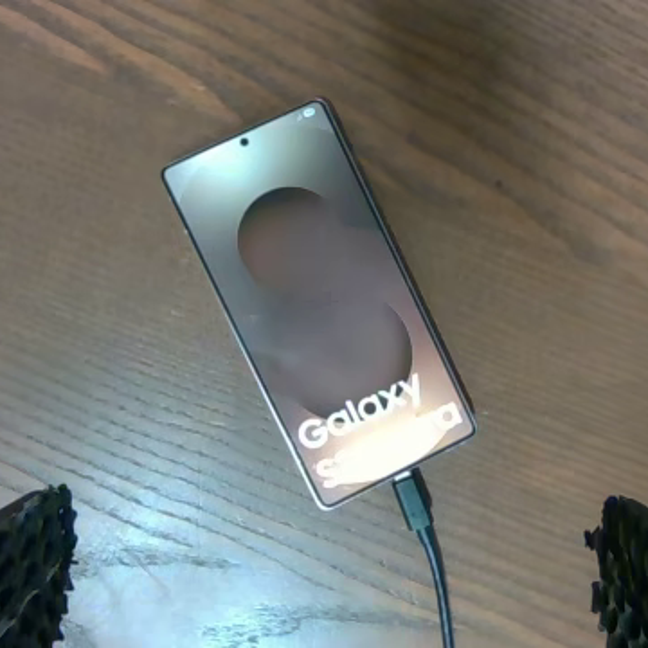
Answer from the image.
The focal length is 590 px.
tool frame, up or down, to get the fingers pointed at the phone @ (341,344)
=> down
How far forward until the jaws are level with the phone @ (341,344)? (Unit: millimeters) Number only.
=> 154
